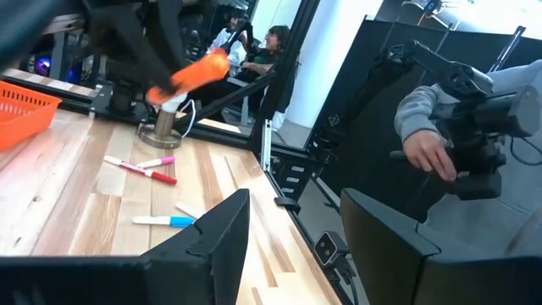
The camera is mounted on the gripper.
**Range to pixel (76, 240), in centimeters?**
33.5

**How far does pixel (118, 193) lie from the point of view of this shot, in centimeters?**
43.8

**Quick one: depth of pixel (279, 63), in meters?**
0.722

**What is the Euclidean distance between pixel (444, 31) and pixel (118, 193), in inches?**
98.5

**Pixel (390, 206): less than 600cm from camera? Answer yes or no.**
Yes

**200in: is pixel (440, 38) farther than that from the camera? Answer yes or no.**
No

